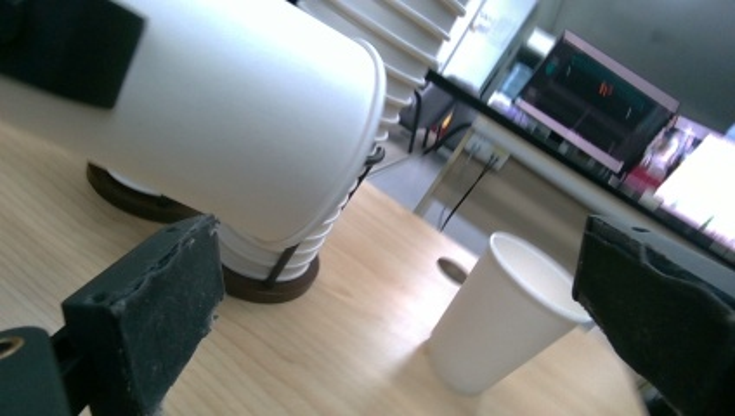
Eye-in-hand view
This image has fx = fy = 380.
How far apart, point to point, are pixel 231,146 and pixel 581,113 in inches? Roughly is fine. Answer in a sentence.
A string stretched from pixel 231,146 to pixel 581,113 would measure 76 inches.
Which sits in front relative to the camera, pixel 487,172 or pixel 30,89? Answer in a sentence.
Of pixel 30,89 and pixel 487,172, the one nearer the lens is pixel 30,89.
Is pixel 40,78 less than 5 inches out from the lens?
Yep
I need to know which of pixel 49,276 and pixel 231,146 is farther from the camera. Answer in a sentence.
Between pixel 231,146 and pixel 49,276, the one that lies farther from the camera is pixel 49,276.
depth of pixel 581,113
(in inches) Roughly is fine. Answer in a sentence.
The range from the camera to pixel 581,113 is 67 inches.
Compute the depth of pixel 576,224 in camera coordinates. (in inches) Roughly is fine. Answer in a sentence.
From the look of it, pixel 576,224 is 59 inches from the camera.
